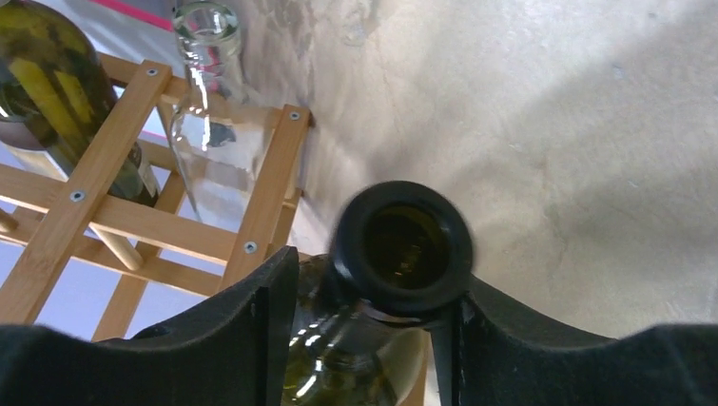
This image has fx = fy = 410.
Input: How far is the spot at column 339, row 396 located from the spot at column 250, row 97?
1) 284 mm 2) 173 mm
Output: 2) 173 mm
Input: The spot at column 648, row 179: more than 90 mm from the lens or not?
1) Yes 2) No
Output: 1) Yes
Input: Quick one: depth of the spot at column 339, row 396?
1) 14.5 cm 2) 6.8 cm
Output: 1) 14.5 cm
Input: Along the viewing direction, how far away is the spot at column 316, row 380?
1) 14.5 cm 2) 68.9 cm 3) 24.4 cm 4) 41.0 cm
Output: 1) 14.5 cm
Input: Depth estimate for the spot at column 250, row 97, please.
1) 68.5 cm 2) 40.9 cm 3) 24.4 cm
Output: 3) 24.4 cm
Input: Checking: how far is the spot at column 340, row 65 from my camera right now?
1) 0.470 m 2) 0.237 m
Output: 2) 0.237 m
